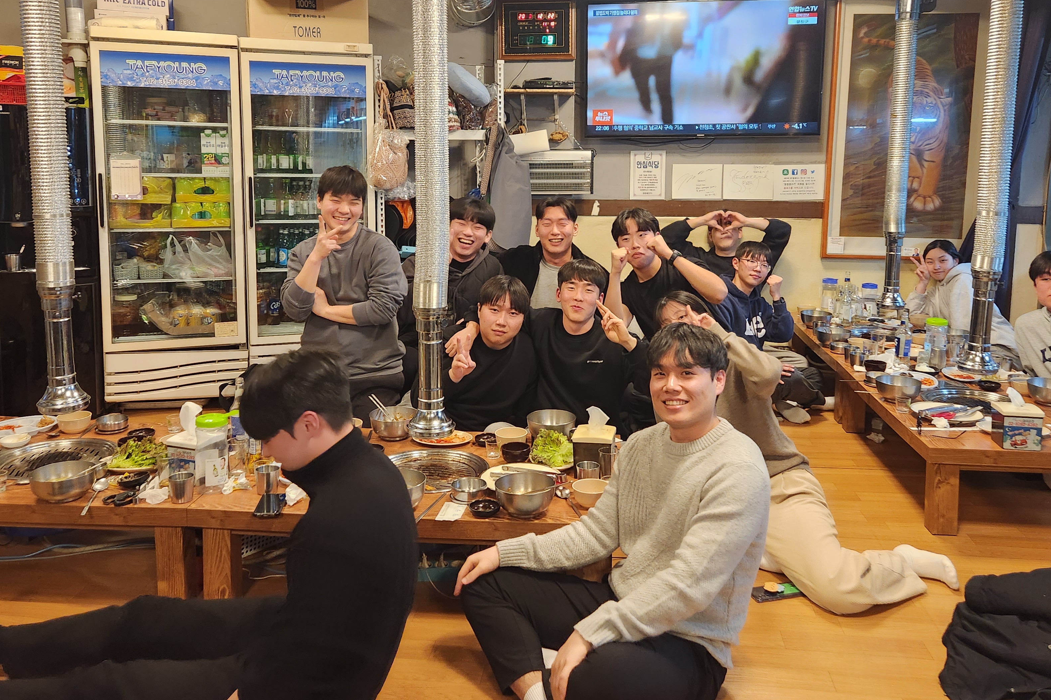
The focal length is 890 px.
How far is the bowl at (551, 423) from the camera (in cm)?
293.2
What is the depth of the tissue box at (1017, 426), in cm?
301.2
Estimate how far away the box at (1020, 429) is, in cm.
301.2
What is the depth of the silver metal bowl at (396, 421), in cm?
299.0
